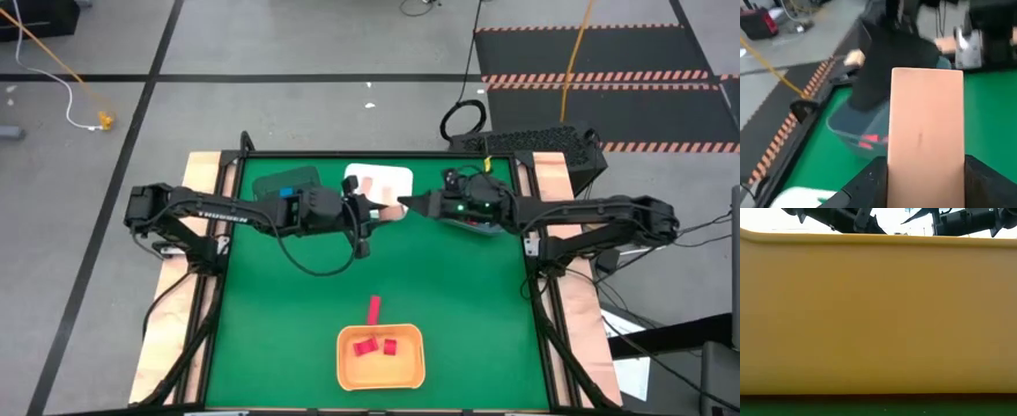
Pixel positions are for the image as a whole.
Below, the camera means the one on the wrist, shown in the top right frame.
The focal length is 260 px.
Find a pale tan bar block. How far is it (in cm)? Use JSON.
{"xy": [927, 133], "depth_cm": 9.9}
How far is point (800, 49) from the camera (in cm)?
297.2
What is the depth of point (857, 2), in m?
3.586
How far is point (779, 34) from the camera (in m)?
3.548
